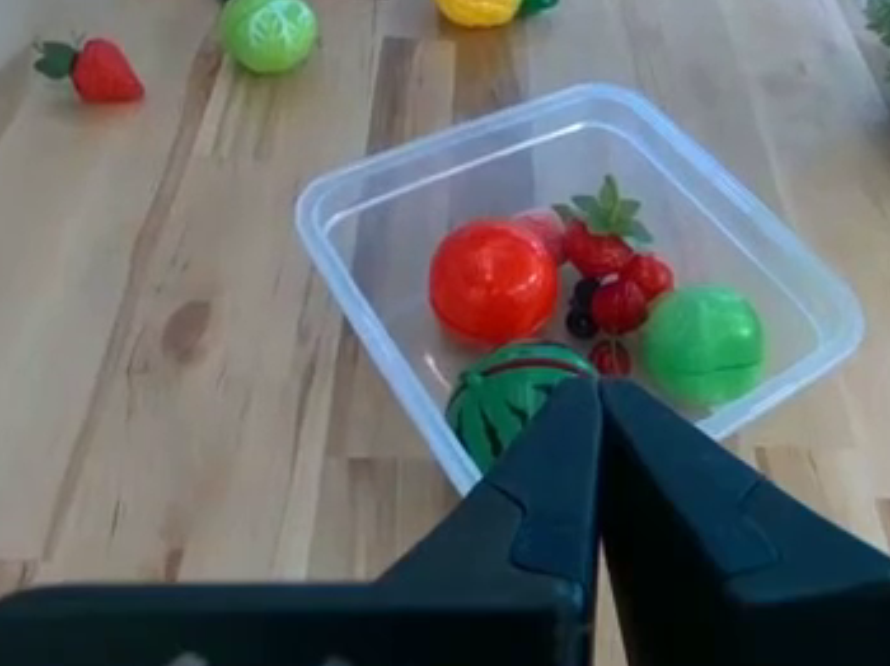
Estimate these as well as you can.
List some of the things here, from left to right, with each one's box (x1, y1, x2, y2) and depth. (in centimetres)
1. red toy strawberry: [36, 38, 145, 104]; 44.9 cm
2. clear plastic container: [295, 84, 862, 491]; 40.9 cm
3. red toy tomato: [430, 221, 559, 346]; 35.0 cm
4. green toy fruit: [445, 343, 598, 473]; 29.4 cm
5. red toy strawberry: [554, 175, 651, 277]; 37.6 cm
6. red toy strawberry: [587, 341, 633, 376]; 37.0 cm
7. red toy strawberry: [590, 280, 648, 336]; 36.4 cm
8. red toy strawberry: [620, 254, 674, 302]; 36.9 cm
9. green toy fruit: [641, 285, 765, 407]; 33.8 cm

